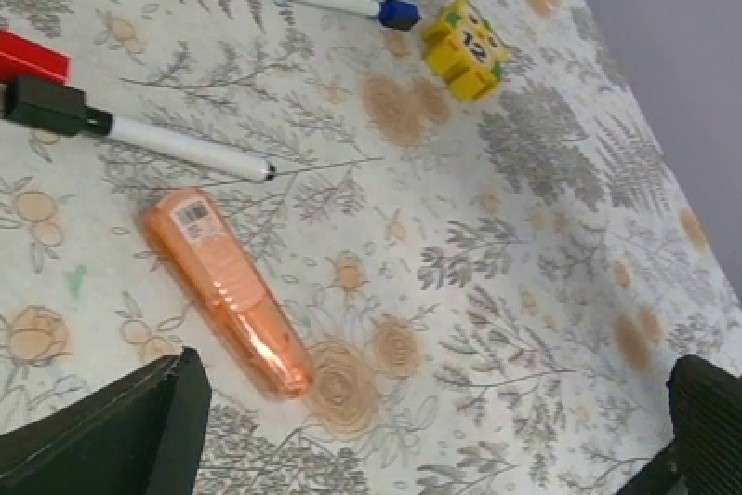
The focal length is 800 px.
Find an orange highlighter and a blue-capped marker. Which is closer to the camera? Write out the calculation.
Orange highlighter: pixel (186, 227), depth ≈ 27.9 cm
Blue-capped marker: pixel (389, 12), depth ≈ 45.5 cm
Compare the depths: 27.9 < 45.5
Closer: orange highlighter
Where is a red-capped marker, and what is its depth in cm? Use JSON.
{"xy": [10, 58], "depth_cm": 25.8}
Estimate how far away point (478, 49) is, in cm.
49.5
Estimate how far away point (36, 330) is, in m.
0.239
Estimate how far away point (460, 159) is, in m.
0.462
